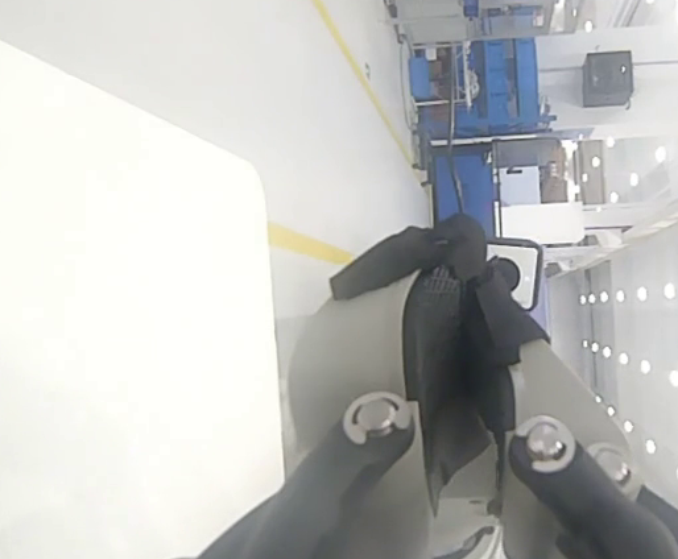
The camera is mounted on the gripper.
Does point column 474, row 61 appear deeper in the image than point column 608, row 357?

Nope.

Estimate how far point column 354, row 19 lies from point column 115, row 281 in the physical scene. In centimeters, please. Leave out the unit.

429

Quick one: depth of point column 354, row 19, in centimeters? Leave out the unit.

436

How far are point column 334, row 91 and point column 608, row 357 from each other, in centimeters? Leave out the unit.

506

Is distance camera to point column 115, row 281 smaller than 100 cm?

Yep.

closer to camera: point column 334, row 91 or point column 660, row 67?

point column 334, row 91

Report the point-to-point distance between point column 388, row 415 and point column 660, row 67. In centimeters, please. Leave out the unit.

547

